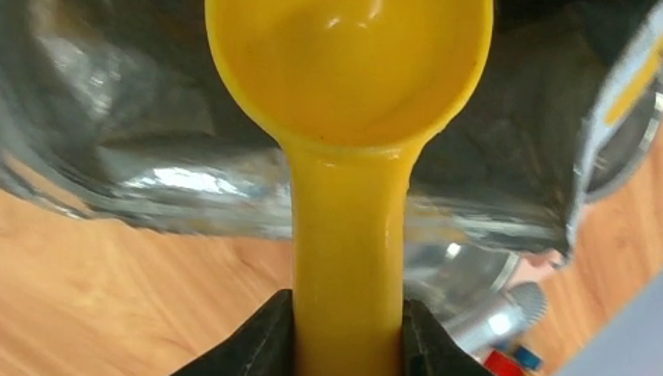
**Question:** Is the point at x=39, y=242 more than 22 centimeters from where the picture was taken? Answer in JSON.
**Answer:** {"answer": true}

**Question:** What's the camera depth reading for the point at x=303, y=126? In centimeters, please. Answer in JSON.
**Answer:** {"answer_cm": 11.6}

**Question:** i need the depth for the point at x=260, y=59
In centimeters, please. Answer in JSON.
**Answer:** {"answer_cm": 11.9}

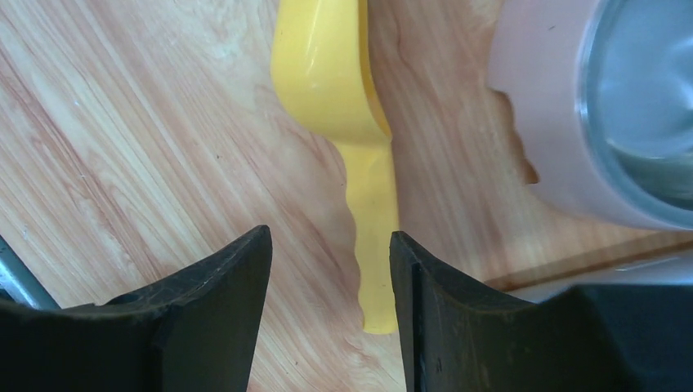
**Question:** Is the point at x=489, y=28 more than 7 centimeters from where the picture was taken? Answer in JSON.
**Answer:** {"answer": true}

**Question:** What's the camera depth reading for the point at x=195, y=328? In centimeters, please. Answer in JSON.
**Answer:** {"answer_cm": 7.6}

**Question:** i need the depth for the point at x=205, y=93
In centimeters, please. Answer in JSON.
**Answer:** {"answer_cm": 18.1}

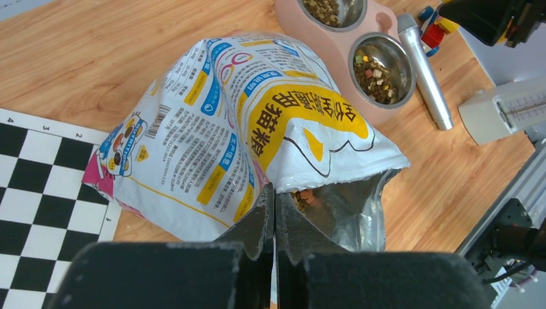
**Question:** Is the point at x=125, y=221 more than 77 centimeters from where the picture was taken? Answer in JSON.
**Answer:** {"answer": false}

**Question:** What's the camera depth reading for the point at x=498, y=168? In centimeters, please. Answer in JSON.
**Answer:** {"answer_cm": 58.8}

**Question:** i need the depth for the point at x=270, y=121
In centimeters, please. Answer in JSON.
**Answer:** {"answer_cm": 16.5}

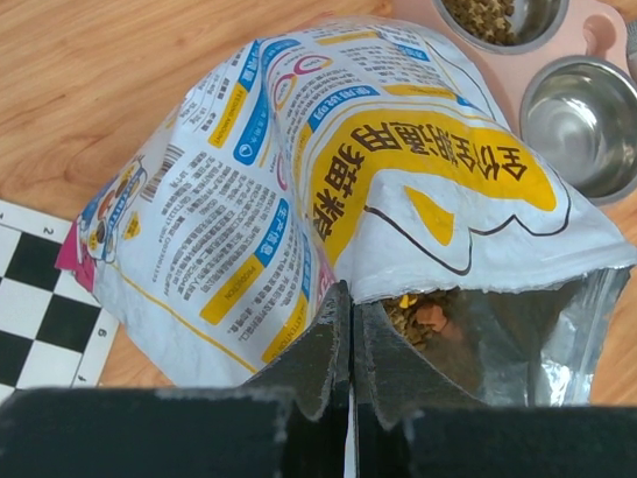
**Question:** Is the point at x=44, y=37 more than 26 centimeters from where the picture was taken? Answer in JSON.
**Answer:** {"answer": true}

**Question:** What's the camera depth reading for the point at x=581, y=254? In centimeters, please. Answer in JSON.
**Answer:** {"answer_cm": 20.2}

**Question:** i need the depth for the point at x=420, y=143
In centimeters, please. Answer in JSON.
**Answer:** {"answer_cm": 18.4}

